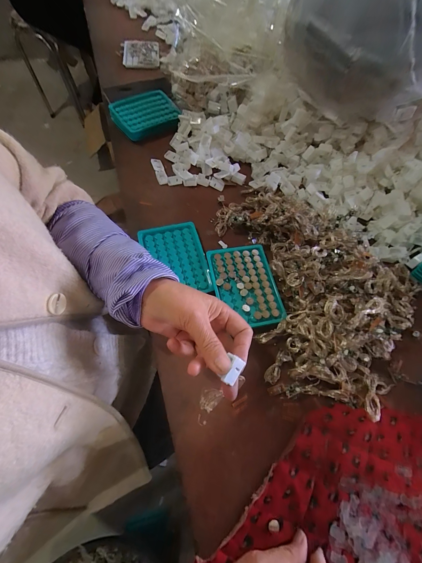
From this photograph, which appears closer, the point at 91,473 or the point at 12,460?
the point at 12,460

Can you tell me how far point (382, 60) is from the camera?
1.141 feet

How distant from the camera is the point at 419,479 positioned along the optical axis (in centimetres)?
27.4

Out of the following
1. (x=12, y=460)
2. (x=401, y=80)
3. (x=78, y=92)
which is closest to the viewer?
(x=12, y=460)

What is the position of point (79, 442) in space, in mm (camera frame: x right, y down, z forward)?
(-155, 190, 274)

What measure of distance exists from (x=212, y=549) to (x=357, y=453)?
0.189m

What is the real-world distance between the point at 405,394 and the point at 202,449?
0.278 meters

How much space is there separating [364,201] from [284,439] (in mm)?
428

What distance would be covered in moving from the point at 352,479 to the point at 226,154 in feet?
1.807

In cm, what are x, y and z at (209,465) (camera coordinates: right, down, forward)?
(-0.2, 21.0, 26.7)

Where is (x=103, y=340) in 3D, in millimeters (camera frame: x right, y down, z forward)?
(-147, 81, 319)

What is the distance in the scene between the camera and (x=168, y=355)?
1.014 ft

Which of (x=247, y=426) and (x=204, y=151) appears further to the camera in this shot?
(x=204, y=151)

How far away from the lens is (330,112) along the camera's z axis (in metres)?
0.449

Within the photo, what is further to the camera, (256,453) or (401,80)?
(401,80)

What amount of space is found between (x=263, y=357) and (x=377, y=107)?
1.562 feet

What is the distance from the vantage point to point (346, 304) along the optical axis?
0.317m

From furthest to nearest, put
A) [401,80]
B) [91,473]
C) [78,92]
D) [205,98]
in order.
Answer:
[78,92] > [205,98] > [401,80] > [91,473]

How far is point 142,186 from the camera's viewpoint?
451 millimetres

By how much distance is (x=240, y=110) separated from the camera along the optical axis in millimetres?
491

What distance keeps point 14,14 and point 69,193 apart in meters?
1.971

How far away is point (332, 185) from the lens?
457 millimetres

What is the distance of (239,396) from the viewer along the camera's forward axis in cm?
30.1
